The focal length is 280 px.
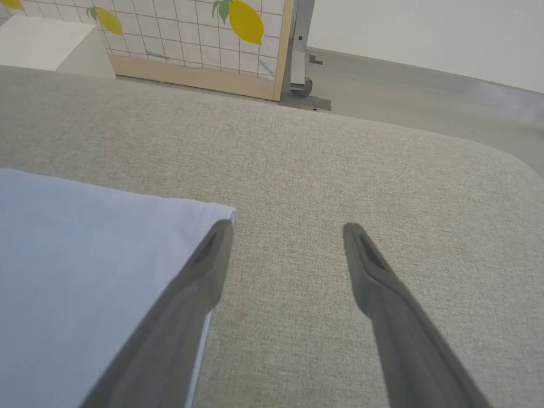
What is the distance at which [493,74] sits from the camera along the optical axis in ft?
2.78

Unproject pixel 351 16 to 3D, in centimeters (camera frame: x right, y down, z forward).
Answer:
(22.1, -52.3, 76.5)

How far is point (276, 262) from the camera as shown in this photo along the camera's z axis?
0.18 metres

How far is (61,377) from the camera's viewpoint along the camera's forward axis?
0.13 meters

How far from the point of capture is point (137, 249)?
17.0 cm

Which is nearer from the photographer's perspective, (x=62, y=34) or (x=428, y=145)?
(x=428, y=145)

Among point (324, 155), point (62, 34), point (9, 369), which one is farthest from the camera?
point (62, 34)

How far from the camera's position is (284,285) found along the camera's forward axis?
169 mm

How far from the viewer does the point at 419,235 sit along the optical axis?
0.20 meters

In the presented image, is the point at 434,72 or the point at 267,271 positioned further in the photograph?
the point at 434,72

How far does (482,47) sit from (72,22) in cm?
111.8

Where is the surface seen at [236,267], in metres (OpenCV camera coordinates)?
(-0.021, 0.039, 0.172)

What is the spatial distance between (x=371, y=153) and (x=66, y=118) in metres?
0.26

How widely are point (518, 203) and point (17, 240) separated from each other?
381mm

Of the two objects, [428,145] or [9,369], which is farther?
[428,145]

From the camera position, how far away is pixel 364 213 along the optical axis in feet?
0.68

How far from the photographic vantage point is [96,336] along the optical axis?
143 mm

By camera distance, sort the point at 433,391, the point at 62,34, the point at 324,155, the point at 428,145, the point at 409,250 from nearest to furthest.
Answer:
the point at 433,391, the point at 409,250, the point at 324,155, the point at 428,145, the point at 62,34

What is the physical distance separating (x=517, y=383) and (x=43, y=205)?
315 mm

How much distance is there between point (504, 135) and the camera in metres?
0.84

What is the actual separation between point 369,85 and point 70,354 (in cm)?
95.5

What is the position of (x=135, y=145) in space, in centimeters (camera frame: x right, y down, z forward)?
(-10.5, -4.5, 21.7)

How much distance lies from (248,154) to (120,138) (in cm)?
10.0
